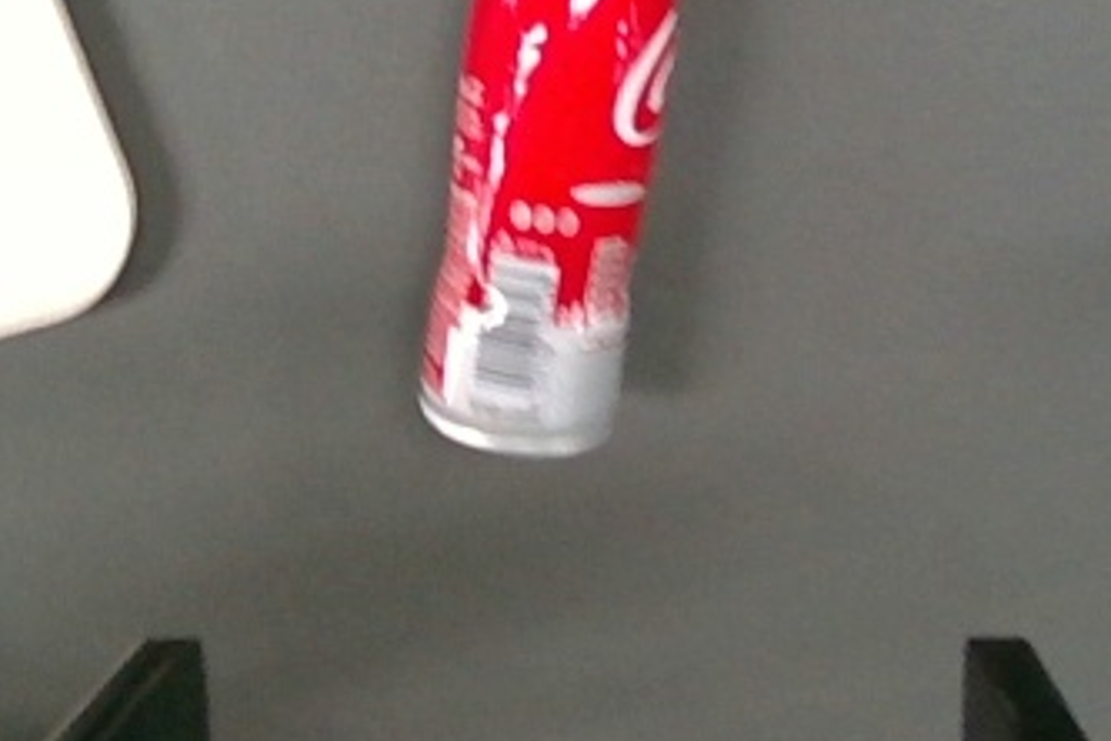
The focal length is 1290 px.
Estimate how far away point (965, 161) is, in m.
0.358
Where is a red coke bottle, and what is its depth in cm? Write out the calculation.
Location: (565, 68)
Endpoints: (466, 57), (664, 89)
Apparent size = sqrt((664 - 466)^2 + (89 - 57)^2) = 201 px
True size: about 4.9 cm
Distance from the camera = focal length * true size / apparent size = 1290 * 4.9 / 201 = 31.4 cm
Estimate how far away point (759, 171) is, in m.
0.360
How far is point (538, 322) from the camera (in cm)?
32.0
